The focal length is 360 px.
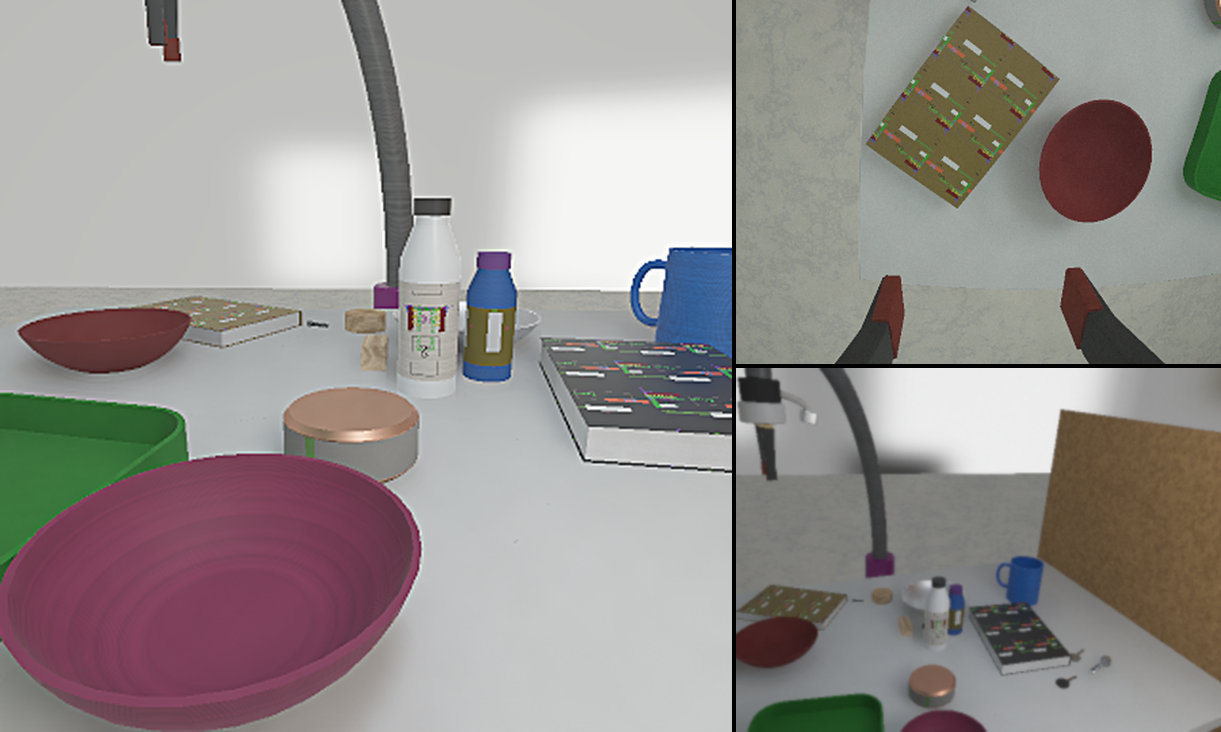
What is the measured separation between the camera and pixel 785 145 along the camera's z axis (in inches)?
40.03

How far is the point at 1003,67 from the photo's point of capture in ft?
1.28

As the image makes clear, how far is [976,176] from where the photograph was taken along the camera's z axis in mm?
431

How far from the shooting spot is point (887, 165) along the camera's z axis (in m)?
0.43

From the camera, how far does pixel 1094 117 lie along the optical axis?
0.43m

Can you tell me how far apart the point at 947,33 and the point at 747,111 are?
92.5 centimetres

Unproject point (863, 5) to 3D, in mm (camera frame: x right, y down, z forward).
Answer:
(-328, -507, 907)

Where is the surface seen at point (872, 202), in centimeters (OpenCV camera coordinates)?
(-13.7, 2.8, 44.8)

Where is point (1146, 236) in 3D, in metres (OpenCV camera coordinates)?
(0.264, 0.090, 0.517)

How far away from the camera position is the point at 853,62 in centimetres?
96.0

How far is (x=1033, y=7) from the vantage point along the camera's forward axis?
38.9 cm

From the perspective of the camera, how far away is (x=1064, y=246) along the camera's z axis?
503mm

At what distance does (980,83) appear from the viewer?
394 mm
